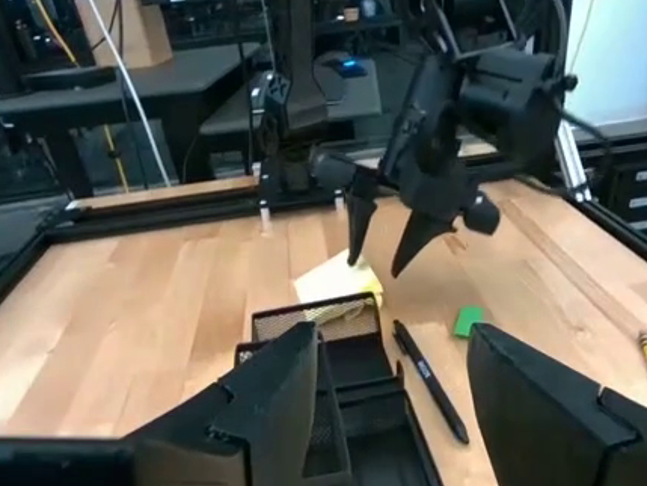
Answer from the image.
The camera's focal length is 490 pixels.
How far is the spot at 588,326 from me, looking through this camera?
About 416 mm from the camera.
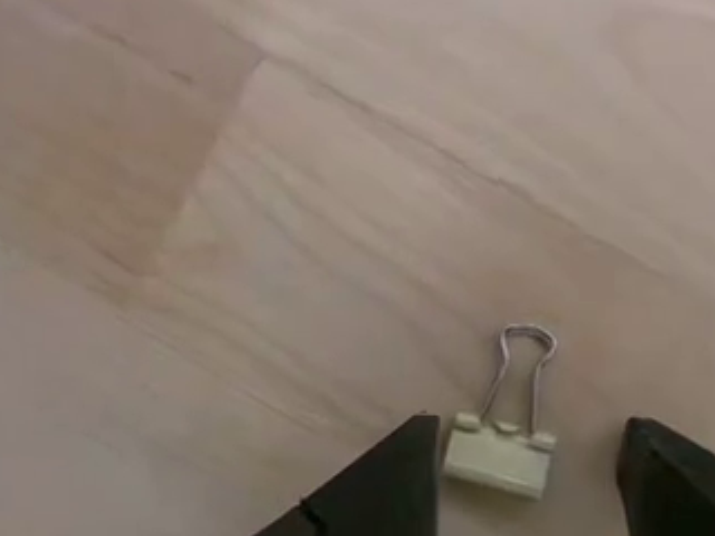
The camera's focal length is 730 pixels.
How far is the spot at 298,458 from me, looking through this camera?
About 112 mm from the camera.
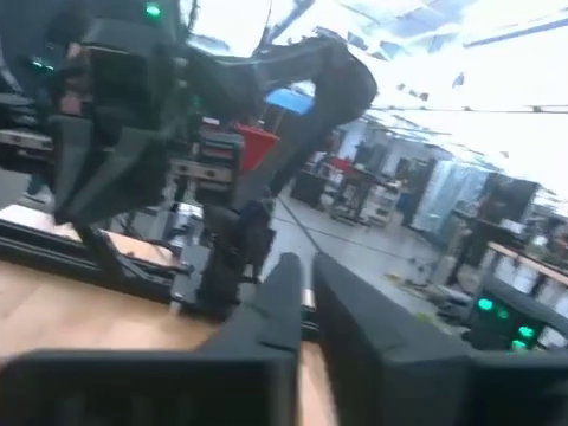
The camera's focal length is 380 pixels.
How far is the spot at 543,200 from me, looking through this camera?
About 3875 mm from the camera.
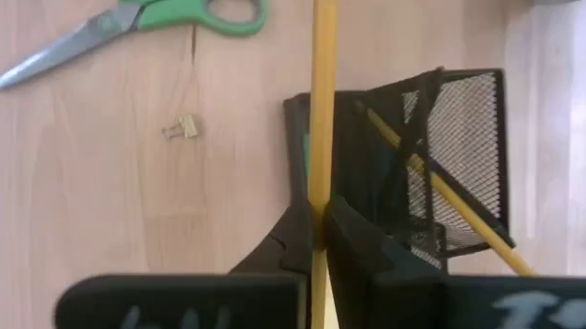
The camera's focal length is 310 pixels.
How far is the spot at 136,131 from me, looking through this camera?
About 209 mm from the camera.
